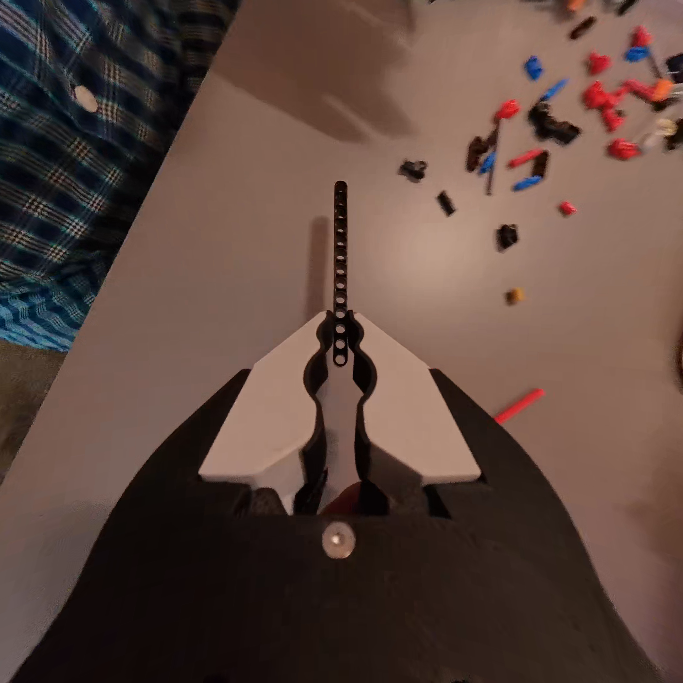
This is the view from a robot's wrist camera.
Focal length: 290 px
1. The spot at column 649, row 609 and the spot at column 95, row 38: which is further from the camera?
spot at column 649, row 609
2. Camera-to-spot at column 604, row 249 range in millimetres?
209
3. Tell me if the spot at column 301, row 463 is nearer to the camera than 30 mm.
no
4. Does the camera see the spot at column 595, row 282 from a shorter distance than the spot at column 63, row 52?
no
